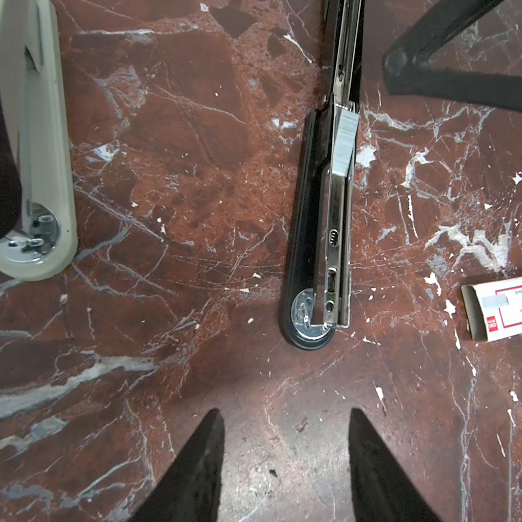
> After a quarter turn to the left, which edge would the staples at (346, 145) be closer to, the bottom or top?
Top.
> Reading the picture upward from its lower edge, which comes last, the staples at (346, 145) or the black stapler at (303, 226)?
The staples.
